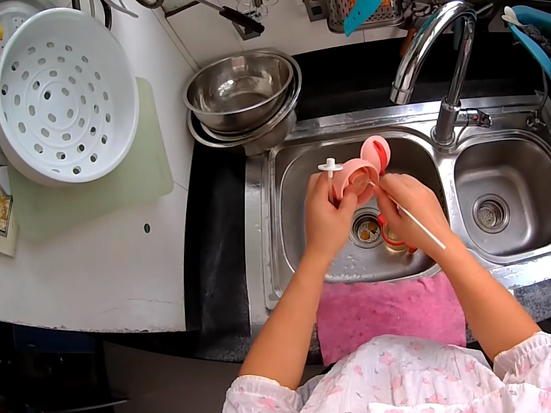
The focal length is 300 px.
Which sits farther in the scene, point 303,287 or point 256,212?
point 256,212

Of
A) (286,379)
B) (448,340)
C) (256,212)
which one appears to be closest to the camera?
(286,379)

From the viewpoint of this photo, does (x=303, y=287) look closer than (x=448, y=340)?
Yes

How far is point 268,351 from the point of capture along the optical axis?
0.35 metres

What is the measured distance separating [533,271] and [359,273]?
0.42 metres

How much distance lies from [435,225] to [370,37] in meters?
0.53

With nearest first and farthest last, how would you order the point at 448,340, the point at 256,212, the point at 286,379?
1. the point at 286,379
2. the point at 448,340
3. the point at 256,212

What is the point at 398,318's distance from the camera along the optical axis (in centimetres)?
48.7

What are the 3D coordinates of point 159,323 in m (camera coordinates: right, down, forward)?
(-0.222, 0.210, 0.491)

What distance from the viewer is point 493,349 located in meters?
0.27

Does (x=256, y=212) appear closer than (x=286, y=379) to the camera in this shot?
No

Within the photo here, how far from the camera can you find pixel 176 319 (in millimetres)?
537

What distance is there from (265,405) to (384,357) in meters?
0.17

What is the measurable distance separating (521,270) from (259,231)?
54.7 centimetres

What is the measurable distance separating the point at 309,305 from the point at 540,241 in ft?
2.05

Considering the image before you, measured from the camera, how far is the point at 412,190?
34.1 centimetres

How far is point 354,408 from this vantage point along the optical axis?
0.25 metres

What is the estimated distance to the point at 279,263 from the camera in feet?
1.98

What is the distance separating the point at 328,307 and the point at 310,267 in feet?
0.68

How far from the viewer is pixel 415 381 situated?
258 millimetres

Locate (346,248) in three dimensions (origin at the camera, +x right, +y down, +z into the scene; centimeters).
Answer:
(17.9, 11.0, 74.5)

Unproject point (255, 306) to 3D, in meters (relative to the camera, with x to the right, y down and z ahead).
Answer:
(-0.048, 0.200, 0.584)

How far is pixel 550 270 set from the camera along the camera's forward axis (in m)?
0.40
